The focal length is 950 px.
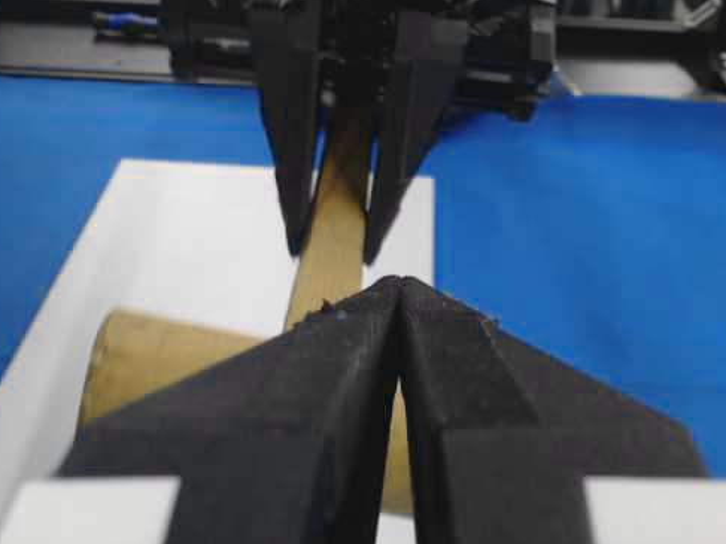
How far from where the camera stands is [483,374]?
0.11m

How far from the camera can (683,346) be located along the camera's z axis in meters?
0.53

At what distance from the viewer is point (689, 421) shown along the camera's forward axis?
47.9cm

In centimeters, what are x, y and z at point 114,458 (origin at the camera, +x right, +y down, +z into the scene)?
(-2.4, 1.8, 9.1)

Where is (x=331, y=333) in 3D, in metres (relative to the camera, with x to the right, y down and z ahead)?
(-0.004, 0.008, 0.130)

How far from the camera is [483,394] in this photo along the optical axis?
0.10 meters

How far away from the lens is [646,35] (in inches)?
34.91

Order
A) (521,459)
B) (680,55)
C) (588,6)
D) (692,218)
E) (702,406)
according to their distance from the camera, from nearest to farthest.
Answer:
(521,459) < (702,406) < (692,218) < (680,55) < (588,6)

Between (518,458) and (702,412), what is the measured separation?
1.411ft

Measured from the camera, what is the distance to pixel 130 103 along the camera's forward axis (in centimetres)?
74.5

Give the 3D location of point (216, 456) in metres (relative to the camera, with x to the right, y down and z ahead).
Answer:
(-0.014, 0.018, 0.091)

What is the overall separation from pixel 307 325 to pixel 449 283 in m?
0.44

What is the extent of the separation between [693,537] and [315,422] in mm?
39

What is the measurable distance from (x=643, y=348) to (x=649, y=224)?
0.13 meters

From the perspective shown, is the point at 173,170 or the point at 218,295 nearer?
the point at 218,295

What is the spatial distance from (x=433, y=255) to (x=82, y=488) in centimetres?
50.7

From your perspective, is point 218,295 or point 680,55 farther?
point 680,55

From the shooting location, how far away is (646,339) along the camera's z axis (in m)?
0.53

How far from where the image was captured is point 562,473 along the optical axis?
88 millimetres

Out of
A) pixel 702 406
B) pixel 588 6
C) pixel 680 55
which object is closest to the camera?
pixel 702 406

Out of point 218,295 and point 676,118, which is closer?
point 218,295

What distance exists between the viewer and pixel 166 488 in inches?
3.49

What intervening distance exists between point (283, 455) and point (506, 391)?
1.06 inches
